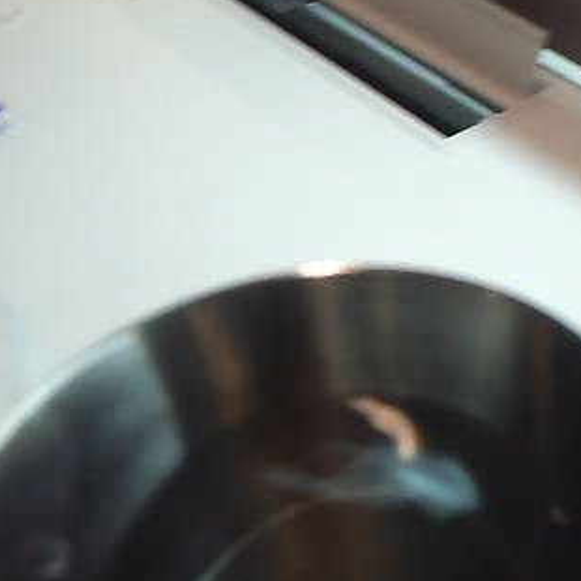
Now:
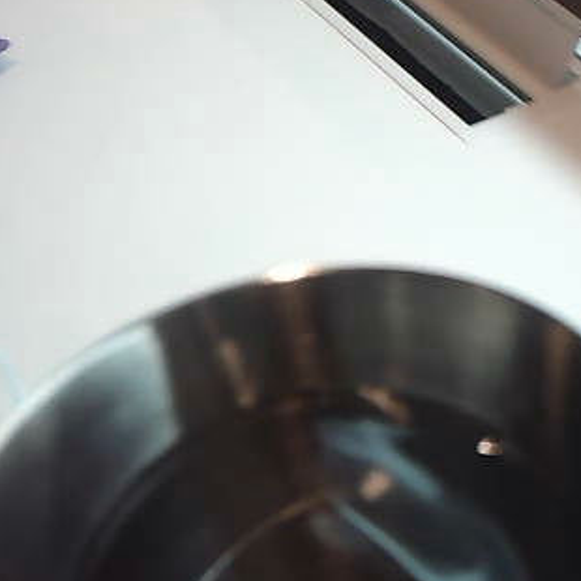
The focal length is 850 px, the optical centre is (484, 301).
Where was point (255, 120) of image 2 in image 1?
[240, 154]
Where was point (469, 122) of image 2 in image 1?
[445, 135]
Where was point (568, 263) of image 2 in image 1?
[553, 252]
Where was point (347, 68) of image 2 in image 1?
[324, 99]
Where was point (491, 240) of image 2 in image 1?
[476, 239]
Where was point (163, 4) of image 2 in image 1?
[145, 60]
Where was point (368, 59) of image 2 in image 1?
[343, 89]
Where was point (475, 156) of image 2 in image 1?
[452, 166]
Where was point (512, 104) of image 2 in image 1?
[485, 116]
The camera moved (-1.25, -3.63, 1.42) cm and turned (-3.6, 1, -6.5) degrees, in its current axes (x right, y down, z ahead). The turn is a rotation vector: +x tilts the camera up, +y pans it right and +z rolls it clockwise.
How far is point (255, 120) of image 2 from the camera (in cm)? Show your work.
Match in image 1: (240, 154)
Lens distortion: small
Corrected for the turn = (240, 154) rotated by (3.6, -1, 6.5) degrees = (242, 69)
Shift in y = 69 - 120 = -51 px
Pixels from centre = 69 - 301 = -232 px
Depth = (focal length * move down - pixels from centre * move ahead) / shift = (850 * (-3.63) - (-232) * 1.42) / (-51) = (-3085.5 - (-329.44)) / (-51) = -2756.06 / (-51) = 54.0 cm
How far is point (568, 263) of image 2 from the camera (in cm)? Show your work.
Match in image 1: (553, 252)
Lens distortion: small
Corrected for the turn = (553, 252) rotated by (3.6, -1, 6.5) degrees = (547, 206)
Shift in y = 206 - 263 = -57 px
Pixels from centre = 206 - 301 = -95 px
Depth = (focal length * move down - pixels from centre * move ahead) / shift = (850 * (-3.63) - (-95) * 1.42) / (-57) = (-3085.5 - (-134.9)) / (-57) = -2950.6 / (-57) = 51.8 cm
